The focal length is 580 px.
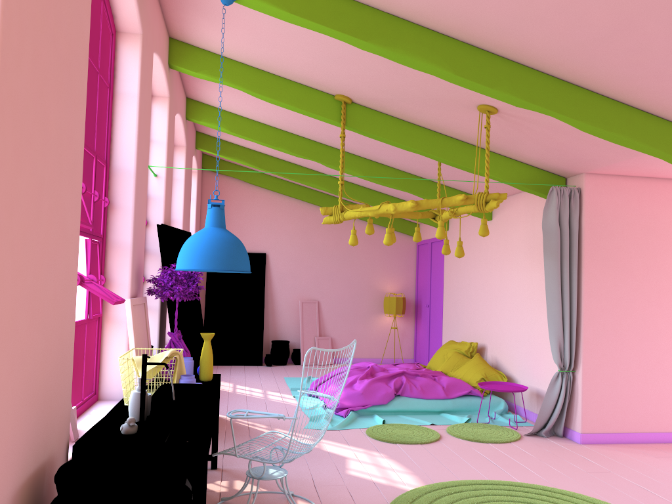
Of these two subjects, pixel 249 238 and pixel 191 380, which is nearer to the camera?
pixel 191 380

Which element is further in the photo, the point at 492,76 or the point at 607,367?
the point at 607,367

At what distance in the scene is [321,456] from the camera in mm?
5505

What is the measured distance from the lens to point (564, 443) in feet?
20.5

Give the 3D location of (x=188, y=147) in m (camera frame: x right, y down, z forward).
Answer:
(-2.16, -1.62, 8.49)

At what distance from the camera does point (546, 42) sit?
13.3 feet

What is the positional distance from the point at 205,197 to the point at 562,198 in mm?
7304

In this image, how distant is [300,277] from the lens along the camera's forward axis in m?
11.9

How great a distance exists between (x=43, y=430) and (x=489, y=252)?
7.21 m

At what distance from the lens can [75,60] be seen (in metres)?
2.77

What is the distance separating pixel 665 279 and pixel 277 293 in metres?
7.19

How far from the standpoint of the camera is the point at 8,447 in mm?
2116

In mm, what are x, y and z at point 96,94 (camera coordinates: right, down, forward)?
(-1662, -1136, 4033)

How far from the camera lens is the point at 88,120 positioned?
152 inches

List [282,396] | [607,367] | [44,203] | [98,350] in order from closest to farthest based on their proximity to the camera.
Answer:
[44,203], [98,350], [607,367], [282,396]

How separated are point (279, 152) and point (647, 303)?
19.1 feet

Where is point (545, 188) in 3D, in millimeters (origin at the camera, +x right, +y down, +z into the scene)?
(2393, -807, 6641)

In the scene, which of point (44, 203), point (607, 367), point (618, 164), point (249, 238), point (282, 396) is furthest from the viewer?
point (249, 238)

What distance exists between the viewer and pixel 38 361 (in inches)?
94.7

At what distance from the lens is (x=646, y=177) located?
6.49m

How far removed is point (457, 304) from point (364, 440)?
14.2 feet

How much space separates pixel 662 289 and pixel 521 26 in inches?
156
